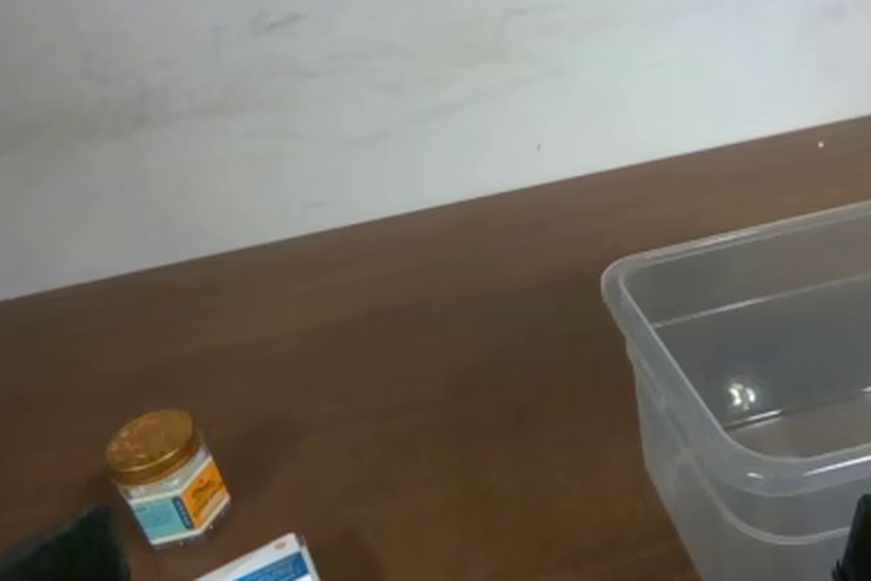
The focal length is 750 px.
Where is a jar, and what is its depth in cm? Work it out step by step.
Position in the image: (161, 465)
Edge pixels: (137, 419), (195, 535)
Span in pixels = sqrt((195 - 137)^2 + (535 - 419)^2) = 130 px
Physical span ≈ 5.8 cm
Depth = focal length * physical span / span in pixels = 750 * 5.8 / 130 = 33.5 cm
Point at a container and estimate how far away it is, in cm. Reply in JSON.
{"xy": [862, 335], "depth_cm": 33.7}
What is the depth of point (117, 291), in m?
0.576
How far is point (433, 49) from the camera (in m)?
0.566
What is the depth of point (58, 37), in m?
0.513
